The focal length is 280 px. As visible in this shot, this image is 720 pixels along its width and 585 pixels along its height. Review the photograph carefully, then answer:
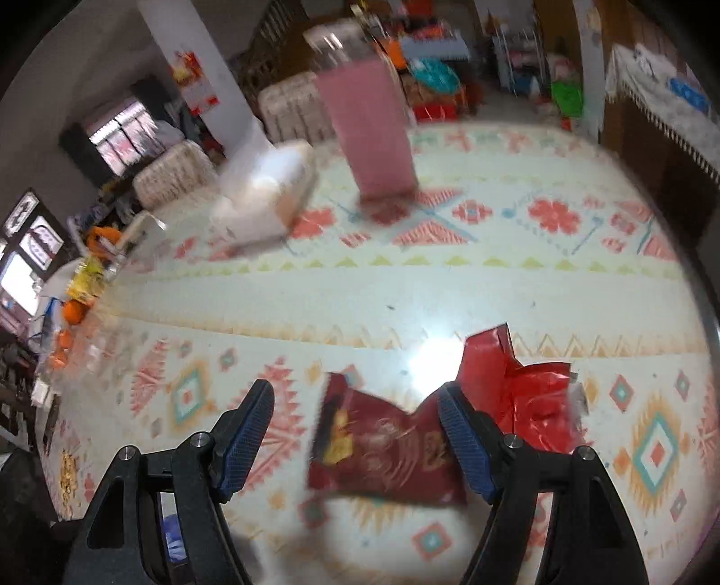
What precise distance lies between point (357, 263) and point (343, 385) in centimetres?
12.0

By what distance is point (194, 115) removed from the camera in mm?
1923

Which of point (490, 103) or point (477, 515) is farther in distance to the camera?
point (490, 103)

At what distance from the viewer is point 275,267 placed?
26.5 cm

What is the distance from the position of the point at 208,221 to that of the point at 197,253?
3.47 inches

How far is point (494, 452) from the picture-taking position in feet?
0.221

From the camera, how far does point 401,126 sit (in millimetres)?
214

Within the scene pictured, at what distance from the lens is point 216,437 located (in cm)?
7.3

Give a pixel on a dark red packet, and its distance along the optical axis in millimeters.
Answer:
(382, 445), 113 millimeters

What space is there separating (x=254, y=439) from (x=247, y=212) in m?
0.240

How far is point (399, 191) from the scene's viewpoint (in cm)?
26.2

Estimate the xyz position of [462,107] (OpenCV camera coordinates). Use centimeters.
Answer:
(99.0, -186.6, 190.7)

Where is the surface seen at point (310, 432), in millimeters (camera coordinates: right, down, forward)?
(-29, 78, 163)

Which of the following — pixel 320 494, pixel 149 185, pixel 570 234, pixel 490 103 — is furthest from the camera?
pixel 490 103

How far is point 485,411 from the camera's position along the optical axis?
122 millimetres

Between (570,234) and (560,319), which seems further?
(570,234)

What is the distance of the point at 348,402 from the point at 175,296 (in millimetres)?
302

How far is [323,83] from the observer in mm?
174
